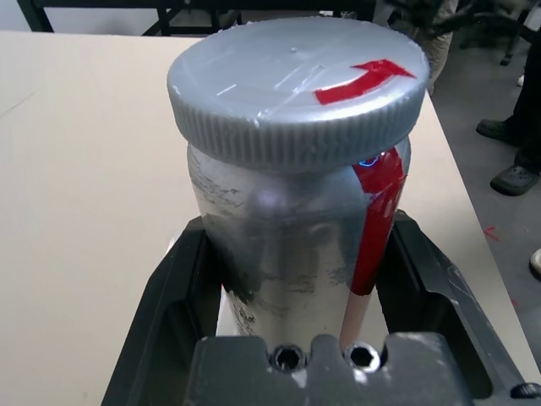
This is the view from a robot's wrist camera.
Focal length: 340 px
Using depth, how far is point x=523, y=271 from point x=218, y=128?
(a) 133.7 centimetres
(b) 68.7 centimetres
a
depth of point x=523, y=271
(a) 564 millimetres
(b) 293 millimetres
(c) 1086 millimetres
c
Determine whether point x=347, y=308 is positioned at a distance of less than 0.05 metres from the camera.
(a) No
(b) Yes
a
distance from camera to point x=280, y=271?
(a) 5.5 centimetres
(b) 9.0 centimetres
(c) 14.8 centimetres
b
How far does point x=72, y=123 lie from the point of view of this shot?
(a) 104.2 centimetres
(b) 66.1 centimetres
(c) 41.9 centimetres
c
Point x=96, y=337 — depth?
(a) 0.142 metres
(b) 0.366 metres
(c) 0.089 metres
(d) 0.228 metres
d
